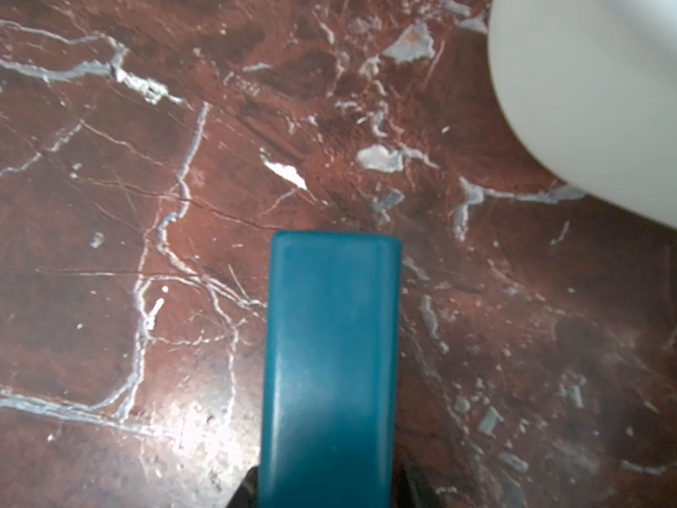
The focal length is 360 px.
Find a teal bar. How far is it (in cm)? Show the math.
Position in the image: (336, 469)
Edge pixels: (263, 417), (393, 423)
Span in pixels = sqrt((393 - 263)^2 + (423 - 417)^2) = 130 px
True span ≈ 2.6 cm
Distance from the camera = focal length * true span / span in pixels = 360 * 2.6 / 130 = 7.2 cm
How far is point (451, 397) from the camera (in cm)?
10.1
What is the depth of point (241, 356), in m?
0.11
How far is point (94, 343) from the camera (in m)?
0.11
